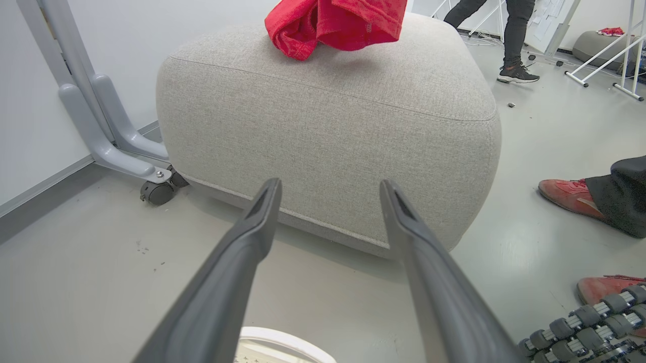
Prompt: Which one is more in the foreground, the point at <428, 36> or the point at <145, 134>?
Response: The point at <428, 36>.

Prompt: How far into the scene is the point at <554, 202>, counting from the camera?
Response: 67.1 centimetres.

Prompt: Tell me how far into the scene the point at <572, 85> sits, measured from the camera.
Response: 173.2 centimetres.

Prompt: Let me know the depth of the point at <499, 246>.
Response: 54.8 centimetres.

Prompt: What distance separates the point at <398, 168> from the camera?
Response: 30.9 centimetres.

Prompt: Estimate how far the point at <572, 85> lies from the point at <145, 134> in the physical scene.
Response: 261.2 centimetres.

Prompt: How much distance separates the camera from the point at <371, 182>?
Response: 32.8 centimetres.

